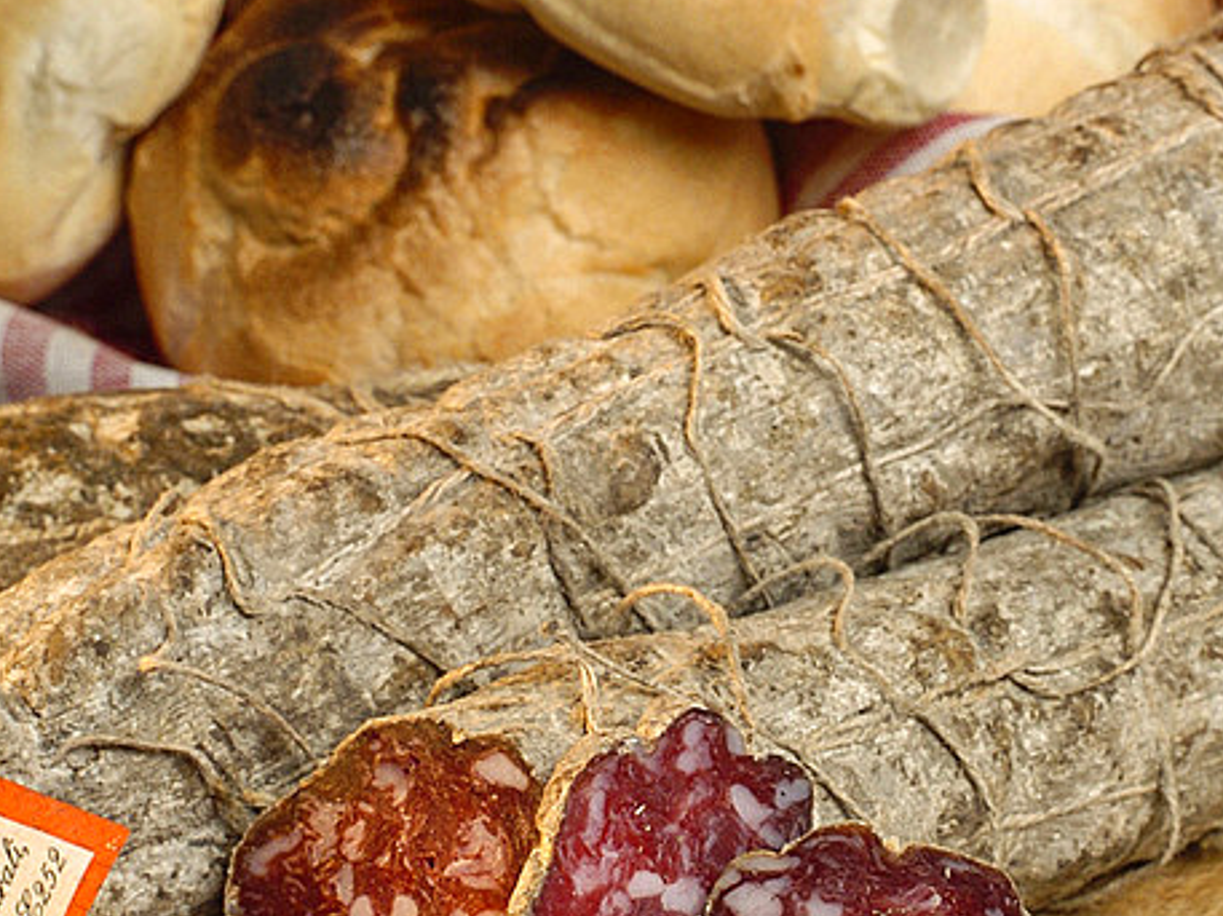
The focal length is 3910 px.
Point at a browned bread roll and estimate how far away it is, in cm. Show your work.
Position in the image: (416, 180)
Edges: (127, 202), (769, 170)
Span in the image = √((769 − 127)² + (202 − 170)²) = 643 px
True span ≈ 10.5 cm
Distance from the camera = focal length × true span / span in the image = 3910 × 10.5 / 643 = 63.8 cm
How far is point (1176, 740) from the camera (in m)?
0.541
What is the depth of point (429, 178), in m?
0.636
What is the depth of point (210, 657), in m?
0.522
